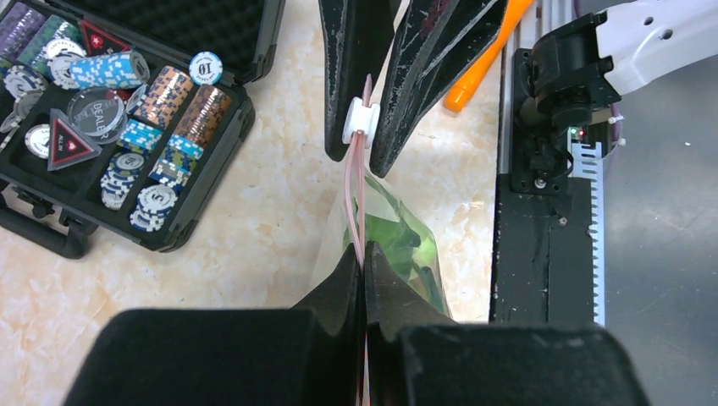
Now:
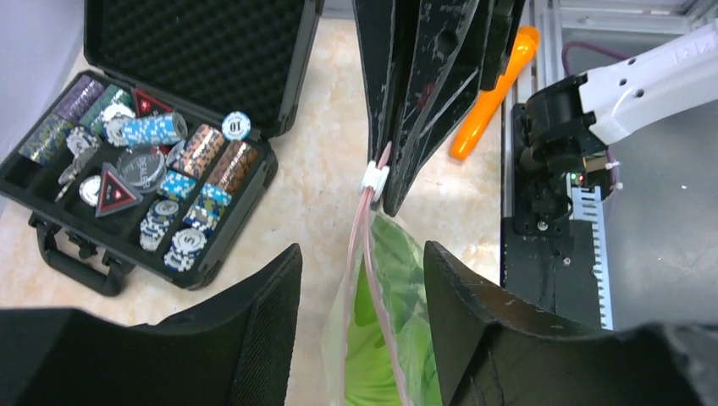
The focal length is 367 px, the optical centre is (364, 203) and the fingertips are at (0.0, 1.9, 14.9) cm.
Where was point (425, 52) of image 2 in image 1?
out of view
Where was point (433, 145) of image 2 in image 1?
[439, 89]
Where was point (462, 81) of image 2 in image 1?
[484, 3]
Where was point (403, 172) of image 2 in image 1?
[397, 121]
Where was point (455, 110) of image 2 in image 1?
[470, 44]
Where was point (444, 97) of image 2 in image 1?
[459, 23]
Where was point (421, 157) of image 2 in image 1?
[422, 104]
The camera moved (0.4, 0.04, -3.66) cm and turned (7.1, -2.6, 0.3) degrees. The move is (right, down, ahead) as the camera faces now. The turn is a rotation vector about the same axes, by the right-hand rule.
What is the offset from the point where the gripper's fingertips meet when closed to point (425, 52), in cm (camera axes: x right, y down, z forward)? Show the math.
In image 1: out of view, so can't triangulate
Depth ≈ 13.7 cm
Right of the camera = (x - centre x) * depth / focal length = (425 - 364) * 13.7 / 367 = 2.3 cm
Down from the camera = (y - centre y) * depth / focal length = (52 - 203) * 13.7 / 367 = -5.6 cm
Offset = (right, down, depth) - fingertips = (2.3, -5.6, 13.7) - (0.0, 1.9, 14.9) = (2.3, -7.5, -1.2) cm
If I closed now, would that point be between the fingertips? no
